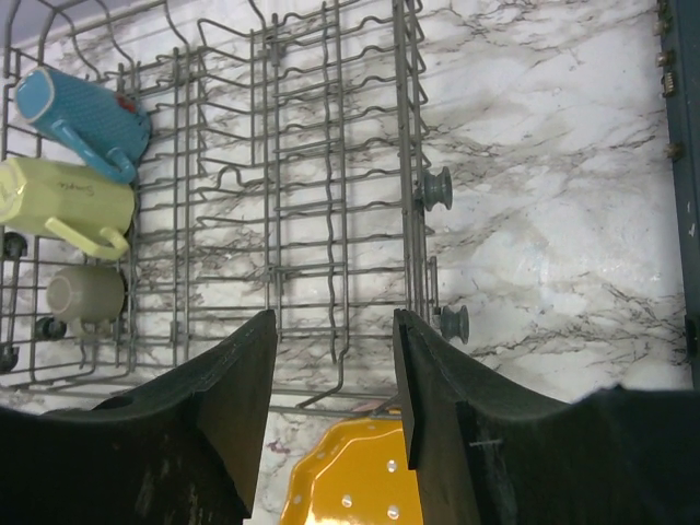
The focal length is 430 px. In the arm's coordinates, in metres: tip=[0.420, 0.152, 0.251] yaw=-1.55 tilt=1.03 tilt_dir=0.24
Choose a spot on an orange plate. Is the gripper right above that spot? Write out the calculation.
Orange plate: at (356, 480)
Going straight down, the gripper lands at: (444, 319)
Gap right in the image: about -0.068 m
Gap up in the image: about -0.127 m
Image right, in the arm's axes = (cos(yaw), sin(yaw)) = (cos(-1.55), sin(-1.55)) = (0.021, -1.000)
Image up, in the arm's axes = (-sin(yaw), cos(yaw)) = (1.000, 0.021)
Move = gap right * image right + gap up * image up = -0.068 * (0.021, -1.000) + (-0.127) * (1.000, 0.021) = (-0.128, 0.065) m
Target = tip + move = (0.420, 0.152) + (-0.128, 0.065) = (0.292, 0.217) m
Distance to move = sqrt((-0.128)^2 + 0.065^2) = 0.144 m
Lined up (within 0.02 m)? 0.144 >= 0.02, so no
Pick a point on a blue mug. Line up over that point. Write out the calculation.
Blue mug: at (98, 123)
Going straight down, the gripper lands at: (444, 319)
Gap right in the image: about -0.327 m
Gap up in the image: about 0.203 m
Image right, in the arm's axes = (cos(yaw), sin(yaw)) = (cos(-1.55), sin(-1.55)) = (0.021, -1.000)
Image up, in the arm's axes = (-sin(yaw), cos(yaw)) = (1.000, 0.021)
Move = gap right * image right + gap up * image up = -0.327 * (0.021, -1.000) + 0.203 * (1.000, 0.021) = (0.196, 0.331) m
Target = tip + move = (0.420, 0.152) + (0.196, 0.331) = (0.616, 0.483) m
Distance to move = sqrt(0.196^2 + 0.331^2) = 0.385 m
Lined up already (within 0.02 m)? 0.385 >= 0.02, so no
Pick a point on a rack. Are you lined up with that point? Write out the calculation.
Rack: at (288, 186)
Going straight down, the gripper lands at: (444, 319)
Gap right in the image: about -0.142 m
Gap up in the image: about 0.130 m
Image right, in the arm's axes = (cos(yaw), sin(yaw)) = (cos(-1.55), sin(-1.55)) = (0.021, -1.000)
Image up, in the arm's axes = (-sin(yaw), cos(yaw)) = (1.000, 0.021)
Move = gap right * image right + gap up * image up = -0.142 * (0.021, -1.000) + 0.130 * (1.000, 0.021) = (0.127, 0.145) m
Target = tip + move = (0.420, 0.152) + (0.127, 0.145) = (0.547, 0.297) m
Distance to move = sqrt(0.127^2 + 0.145^2) = 0.193 m
Lined up (within 0.02 m)? 0.193 >= 0.02, so no
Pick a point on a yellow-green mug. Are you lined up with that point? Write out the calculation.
Yellow-green mug: at (63, 201)
Going straight down, the gripper lands at: (444, 319)
Gap right in the image: about -0.347 m
Gap up in the image: about 0.118 m
Image right, in the arm's axes = (cos(yaw), sin(yaw)) = (cos(-1.55), sin(-1.55)) = (0.021, -1.000)
Image up, in the arm's axes = (-sin(yaw), cos(yaw)) = (1.000, 0.021)
Move = gap right * image right + gap up * image up = -0.347 * (0.021, -1.000) + 0.118 * (1.000, 0.021) = (0.111, 0.349) m
Target = tip + move = (0.420, 0.152) + (0.111, 0.349) = (0.531, 0.501) m
Distance to move = sqrt(0.111^2 + 0.349^2) = 0.366 m
Lined up (within 0.02 m)? 0.366 >= 0.02, so no
